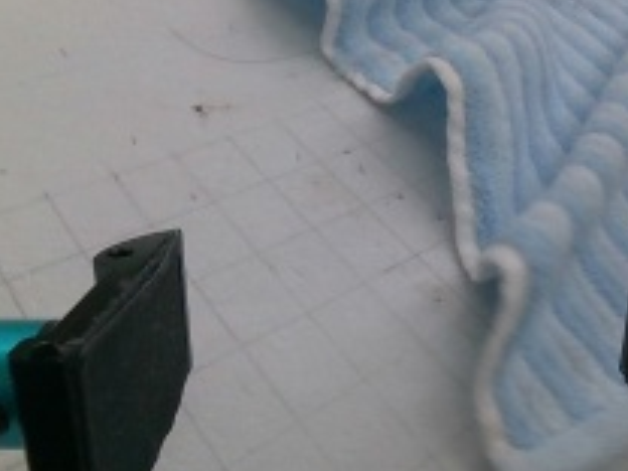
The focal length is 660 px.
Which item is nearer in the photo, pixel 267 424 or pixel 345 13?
pixel 267 424

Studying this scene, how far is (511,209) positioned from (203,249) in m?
0.095

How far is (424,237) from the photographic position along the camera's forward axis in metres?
0.197

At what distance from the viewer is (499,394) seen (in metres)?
0.160

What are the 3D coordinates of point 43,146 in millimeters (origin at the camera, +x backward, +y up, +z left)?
(-203, 27, 82)

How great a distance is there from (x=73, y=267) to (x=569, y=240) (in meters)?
0.137

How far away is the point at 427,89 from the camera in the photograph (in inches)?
9.49

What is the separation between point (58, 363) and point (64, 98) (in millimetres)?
173

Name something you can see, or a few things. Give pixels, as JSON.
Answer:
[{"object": "towel", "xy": [551, 34]}]

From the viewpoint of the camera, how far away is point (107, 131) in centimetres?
21.2

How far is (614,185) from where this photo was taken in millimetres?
213

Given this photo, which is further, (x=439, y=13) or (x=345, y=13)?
(x=439, y=13)

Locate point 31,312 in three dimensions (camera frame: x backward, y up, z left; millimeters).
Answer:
(-161, -19, 68)

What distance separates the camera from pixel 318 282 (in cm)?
17.9

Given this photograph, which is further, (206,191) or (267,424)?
(206,191)

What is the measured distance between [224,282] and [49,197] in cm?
5.8

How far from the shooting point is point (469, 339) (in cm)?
17.1

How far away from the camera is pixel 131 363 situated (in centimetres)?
8.2
